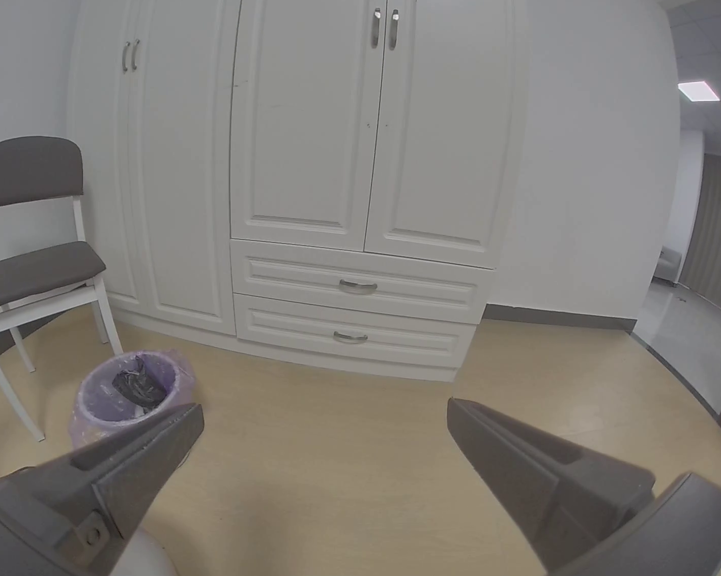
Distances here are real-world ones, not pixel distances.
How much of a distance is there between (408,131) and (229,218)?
55.0cm

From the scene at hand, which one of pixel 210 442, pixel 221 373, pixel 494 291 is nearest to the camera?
pixel 210 442

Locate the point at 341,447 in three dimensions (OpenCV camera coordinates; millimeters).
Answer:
(-41, 426, 647)

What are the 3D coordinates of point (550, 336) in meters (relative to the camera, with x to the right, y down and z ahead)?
(1.090, 0.281, 1.355)

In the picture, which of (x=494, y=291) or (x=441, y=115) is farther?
(x=494, y=291)

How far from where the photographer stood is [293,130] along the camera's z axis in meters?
0.599

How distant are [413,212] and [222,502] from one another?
2.769 feet

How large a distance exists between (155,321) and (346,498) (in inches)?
37.06

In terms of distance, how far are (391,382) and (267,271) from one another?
567 millimetres

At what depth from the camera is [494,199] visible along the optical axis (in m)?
0.668

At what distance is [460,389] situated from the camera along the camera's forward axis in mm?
918

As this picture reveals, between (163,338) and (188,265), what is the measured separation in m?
0.377

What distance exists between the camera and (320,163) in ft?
2.092

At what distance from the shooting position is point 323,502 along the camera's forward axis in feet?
1.640

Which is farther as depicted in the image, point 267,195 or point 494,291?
point 494,291

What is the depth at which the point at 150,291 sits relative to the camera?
80.4cm

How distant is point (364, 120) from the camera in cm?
59.2

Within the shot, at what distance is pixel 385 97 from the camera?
0.567 metres

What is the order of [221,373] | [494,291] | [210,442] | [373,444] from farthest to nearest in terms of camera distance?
[494,291]
[221,373]
[373,444]
[210,442]

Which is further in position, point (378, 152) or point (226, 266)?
point (226, 266)

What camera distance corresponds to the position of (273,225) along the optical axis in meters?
0.704

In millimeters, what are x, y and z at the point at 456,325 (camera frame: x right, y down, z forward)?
(308, 120, 828)

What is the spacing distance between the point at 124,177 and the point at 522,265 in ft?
5.955
